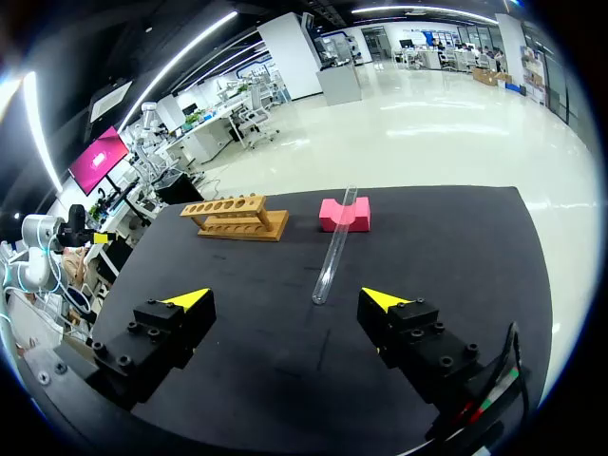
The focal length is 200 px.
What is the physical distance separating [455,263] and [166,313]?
0.322 m

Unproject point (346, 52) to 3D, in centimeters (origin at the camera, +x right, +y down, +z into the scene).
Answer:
(145.6, -454.5, 382.4)

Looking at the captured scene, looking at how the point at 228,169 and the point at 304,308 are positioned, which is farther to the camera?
the point at 228,169

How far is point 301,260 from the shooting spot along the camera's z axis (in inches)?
12.72

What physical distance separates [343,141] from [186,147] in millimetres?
3071

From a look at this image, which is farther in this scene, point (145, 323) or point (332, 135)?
point (332, 135)

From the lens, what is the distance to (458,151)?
1.400 m

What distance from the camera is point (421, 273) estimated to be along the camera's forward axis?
0.229 meters

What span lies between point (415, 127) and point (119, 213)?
11.725ft

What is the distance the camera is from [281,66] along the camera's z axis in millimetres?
3844

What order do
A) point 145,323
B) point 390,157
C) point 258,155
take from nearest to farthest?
point 145,323, point 390,157, point 258,155

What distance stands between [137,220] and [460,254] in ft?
10.436

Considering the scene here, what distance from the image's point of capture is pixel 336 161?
1.974 meters

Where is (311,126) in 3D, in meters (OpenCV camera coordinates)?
(0.294, -1.466, 2.861)

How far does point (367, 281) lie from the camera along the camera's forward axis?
0.257 metres

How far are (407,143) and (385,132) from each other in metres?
0.395

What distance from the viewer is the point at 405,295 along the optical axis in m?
0.219

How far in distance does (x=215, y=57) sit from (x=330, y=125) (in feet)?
15.127

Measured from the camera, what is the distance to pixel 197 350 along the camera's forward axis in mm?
264

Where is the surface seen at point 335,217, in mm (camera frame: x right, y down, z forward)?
(71, -7, 321)

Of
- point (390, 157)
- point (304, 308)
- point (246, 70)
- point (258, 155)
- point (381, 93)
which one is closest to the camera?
point (304, 308)

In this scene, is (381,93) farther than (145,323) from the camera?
Yes

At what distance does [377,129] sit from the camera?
2144mm
